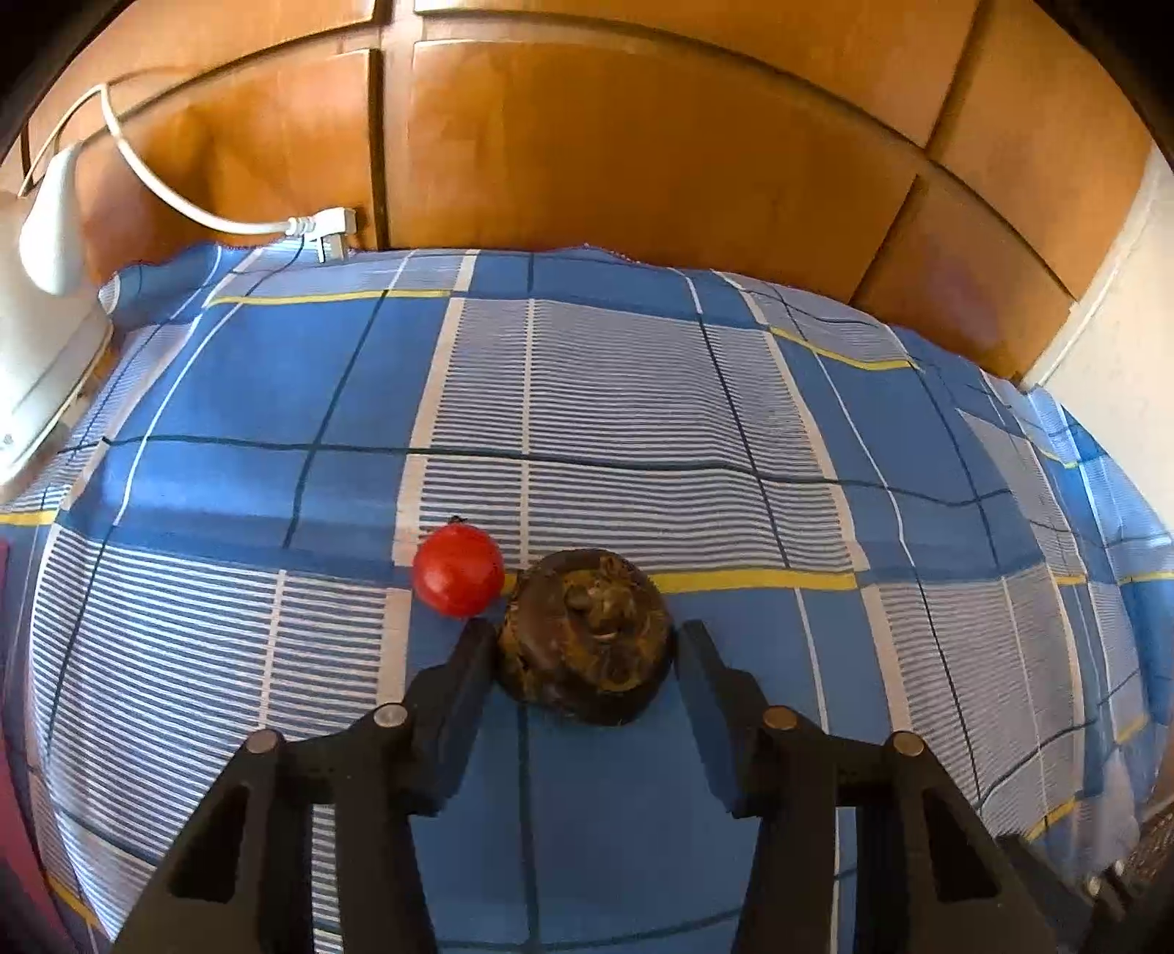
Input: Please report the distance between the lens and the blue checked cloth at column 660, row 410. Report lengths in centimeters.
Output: 18.7 centimeters
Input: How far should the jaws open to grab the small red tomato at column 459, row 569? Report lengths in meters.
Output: 0.026 meters
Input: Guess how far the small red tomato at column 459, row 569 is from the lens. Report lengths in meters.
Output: 0.115 meters
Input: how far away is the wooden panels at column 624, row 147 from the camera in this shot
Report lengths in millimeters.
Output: 217 millimeters
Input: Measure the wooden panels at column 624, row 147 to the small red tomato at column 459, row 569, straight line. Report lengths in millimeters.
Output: 273 millimeters
